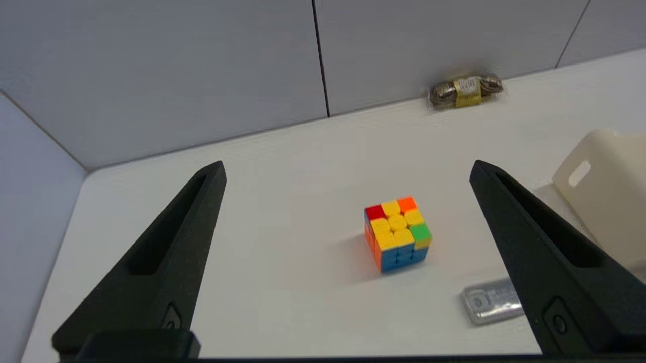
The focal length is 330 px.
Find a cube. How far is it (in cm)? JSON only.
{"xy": [397, 232], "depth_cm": 33.9}
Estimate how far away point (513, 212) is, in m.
0.096
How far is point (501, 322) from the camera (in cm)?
32.7
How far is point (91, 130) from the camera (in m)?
0.477
